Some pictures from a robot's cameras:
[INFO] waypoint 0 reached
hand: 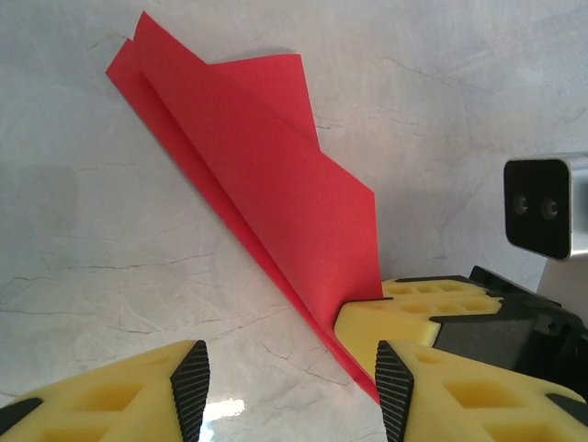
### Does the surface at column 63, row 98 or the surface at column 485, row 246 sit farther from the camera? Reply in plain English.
The surface at column 485, row 246 is further away.

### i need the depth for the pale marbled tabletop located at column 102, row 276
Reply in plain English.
Estimated at 0.118 m.

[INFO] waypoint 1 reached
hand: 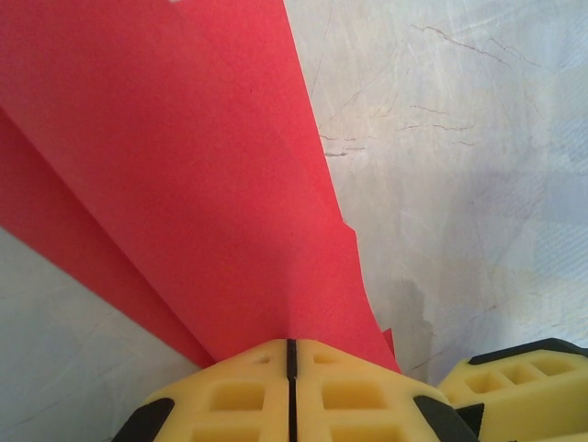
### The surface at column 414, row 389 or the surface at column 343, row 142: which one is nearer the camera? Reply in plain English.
The surface at column 414, row 389, by the look of it.

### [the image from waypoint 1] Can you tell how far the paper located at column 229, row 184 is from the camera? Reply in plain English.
Around 0.077 m.

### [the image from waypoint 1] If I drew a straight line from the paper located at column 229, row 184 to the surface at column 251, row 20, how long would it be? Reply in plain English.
That's roughly 0.037 m.

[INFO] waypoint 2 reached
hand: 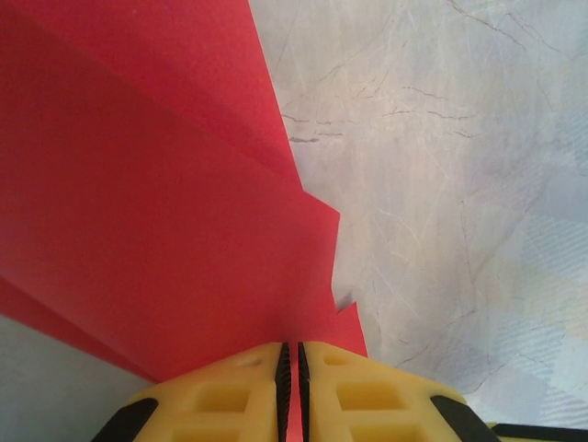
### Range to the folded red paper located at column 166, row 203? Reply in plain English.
Estimated at 0.066 m.

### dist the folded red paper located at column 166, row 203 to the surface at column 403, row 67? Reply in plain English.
It's about 0.075 m.

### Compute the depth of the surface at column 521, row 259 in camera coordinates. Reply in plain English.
The camera is 0.184 m from the surface at column 521, row 259.

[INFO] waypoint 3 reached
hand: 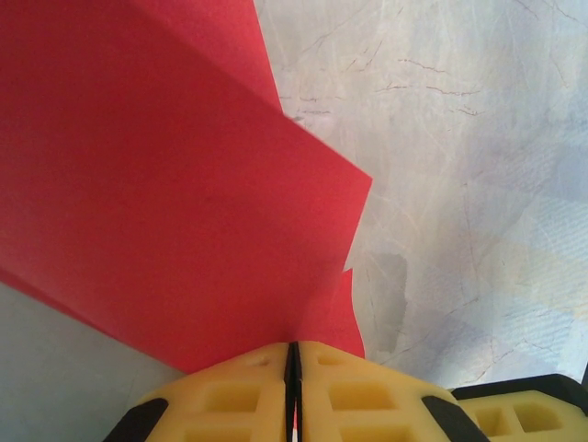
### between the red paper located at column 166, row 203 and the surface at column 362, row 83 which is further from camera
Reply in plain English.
I think the surface at column 362, row 83.

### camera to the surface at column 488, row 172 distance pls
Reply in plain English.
It's 0.134 m away.

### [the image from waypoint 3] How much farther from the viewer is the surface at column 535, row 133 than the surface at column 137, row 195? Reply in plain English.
Approximately 0.089 m.

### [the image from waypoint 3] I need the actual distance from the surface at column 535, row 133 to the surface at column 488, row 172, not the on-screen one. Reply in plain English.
approx 0.037 m

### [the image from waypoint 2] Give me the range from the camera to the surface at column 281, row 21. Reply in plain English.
It's roughly 0.074 m from the lens.

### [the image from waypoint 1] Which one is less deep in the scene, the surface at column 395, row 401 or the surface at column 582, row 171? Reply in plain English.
The surface at column 395, row 401 is nearer the lens.

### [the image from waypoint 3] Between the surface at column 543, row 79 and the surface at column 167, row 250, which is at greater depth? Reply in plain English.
The surface at column 543, row 79, it's more distant.

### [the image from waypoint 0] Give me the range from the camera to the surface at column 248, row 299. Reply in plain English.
Looks like 0.150 m.

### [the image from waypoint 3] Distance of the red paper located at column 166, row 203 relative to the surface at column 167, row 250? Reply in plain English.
It comes to 0.009 m.

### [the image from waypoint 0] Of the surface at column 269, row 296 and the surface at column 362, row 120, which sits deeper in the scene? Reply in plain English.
The surface at column 362, row 120, by depth.

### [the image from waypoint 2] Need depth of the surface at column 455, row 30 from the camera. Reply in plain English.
Roughly 0.109 m from the viewpoint.

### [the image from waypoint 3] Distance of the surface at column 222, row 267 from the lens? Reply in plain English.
It's about 0.074 m away.

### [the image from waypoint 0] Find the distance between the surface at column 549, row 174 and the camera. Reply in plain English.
Approximately 0.143 m.

